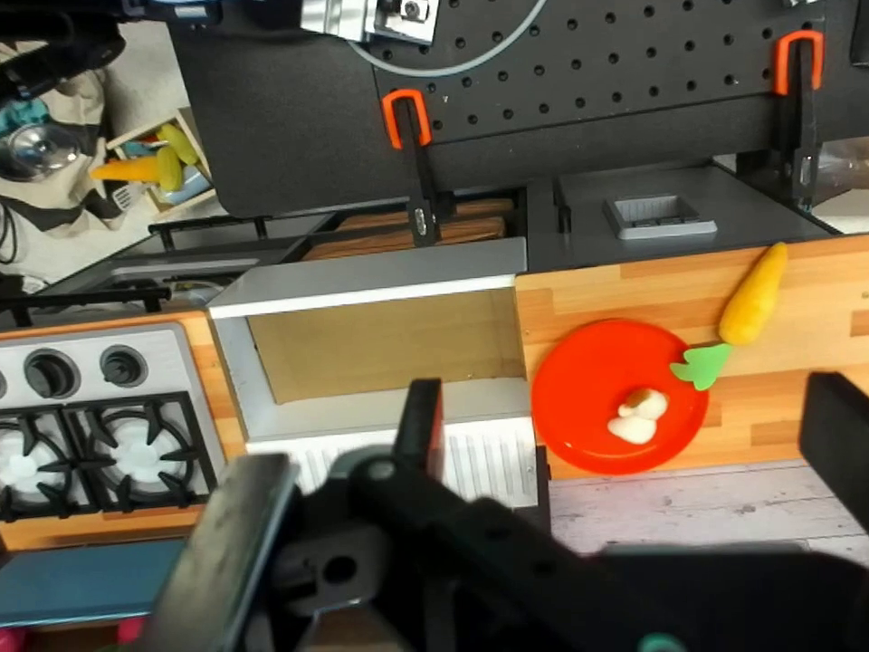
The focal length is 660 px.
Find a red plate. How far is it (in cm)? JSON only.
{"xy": [611, 359], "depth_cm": 69.4}
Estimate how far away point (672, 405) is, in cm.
71.3
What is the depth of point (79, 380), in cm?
73.8
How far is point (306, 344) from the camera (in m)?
0.81
